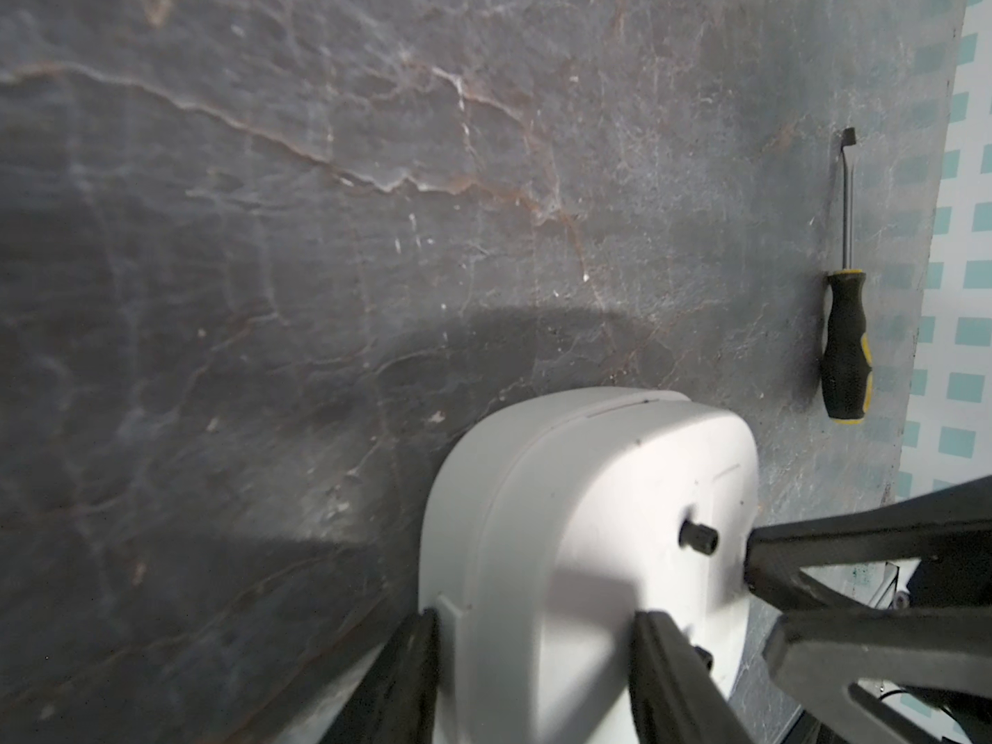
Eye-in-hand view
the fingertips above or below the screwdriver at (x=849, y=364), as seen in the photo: Below
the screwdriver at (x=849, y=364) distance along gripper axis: 0.178 meters
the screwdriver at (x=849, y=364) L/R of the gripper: Right
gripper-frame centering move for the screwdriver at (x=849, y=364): 0.184 meters right, 0.025 meters down
